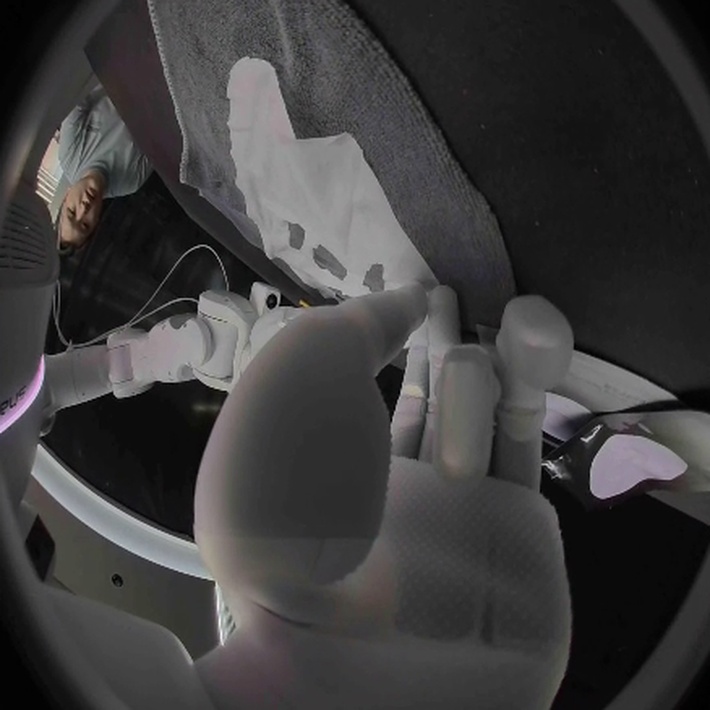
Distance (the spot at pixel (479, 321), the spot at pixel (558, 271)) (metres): 0.05
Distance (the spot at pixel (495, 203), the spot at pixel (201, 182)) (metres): 0.22
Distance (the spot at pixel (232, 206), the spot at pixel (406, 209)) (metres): 0.19
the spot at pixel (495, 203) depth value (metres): 0.06
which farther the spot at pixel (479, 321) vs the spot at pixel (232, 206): spot at pixel (232, 206)
